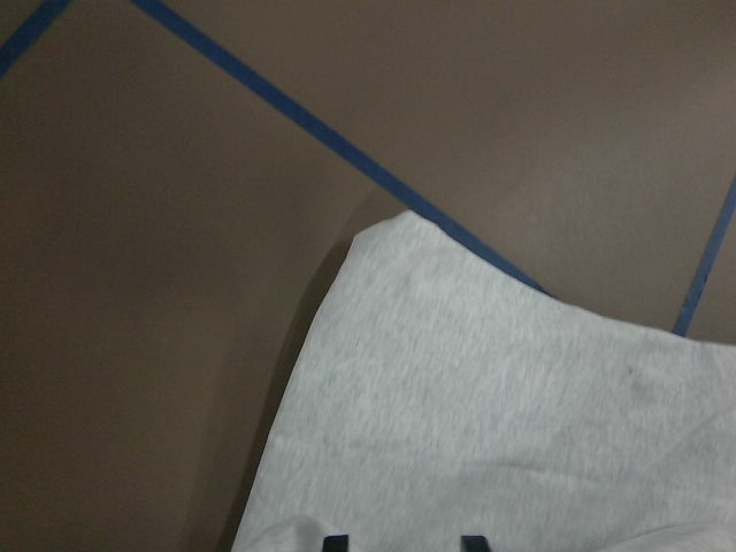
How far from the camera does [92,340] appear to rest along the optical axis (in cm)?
25.2

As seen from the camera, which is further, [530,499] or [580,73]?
[580,73]

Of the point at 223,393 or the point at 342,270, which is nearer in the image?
the point at 223,393

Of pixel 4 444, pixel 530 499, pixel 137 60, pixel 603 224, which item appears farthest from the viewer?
pixel 603 224

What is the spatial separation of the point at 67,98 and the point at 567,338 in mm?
299

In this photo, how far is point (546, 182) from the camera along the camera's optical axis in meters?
0.33

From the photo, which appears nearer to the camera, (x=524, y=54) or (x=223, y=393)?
(x=223, y=393)

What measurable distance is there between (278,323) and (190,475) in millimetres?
83

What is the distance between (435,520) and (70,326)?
205mm

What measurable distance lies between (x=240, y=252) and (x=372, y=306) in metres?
0.07

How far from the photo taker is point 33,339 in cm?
24.6

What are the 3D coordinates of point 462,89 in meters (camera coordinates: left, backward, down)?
(-0.057, -0.324, -0.115)

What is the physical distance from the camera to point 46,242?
253 mm

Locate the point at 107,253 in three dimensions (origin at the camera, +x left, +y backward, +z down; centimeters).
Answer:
(12.6, -25.9, -1.2)

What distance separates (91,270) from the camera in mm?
256

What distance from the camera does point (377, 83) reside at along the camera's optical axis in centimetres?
30.9

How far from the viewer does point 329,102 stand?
0.984 ft

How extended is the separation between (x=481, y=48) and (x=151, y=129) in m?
0.20

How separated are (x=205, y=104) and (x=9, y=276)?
0.414 ft

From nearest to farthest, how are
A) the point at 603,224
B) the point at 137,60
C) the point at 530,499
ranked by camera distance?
1. the point at 137,60
2. the point at 530,499
3. the point at 603,224

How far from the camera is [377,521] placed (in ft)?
0.88

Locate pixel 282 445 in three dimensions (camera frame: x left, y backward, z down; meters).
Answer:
(0.043, -0.264, 0.082)

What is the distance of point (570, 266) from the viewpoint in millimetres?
326
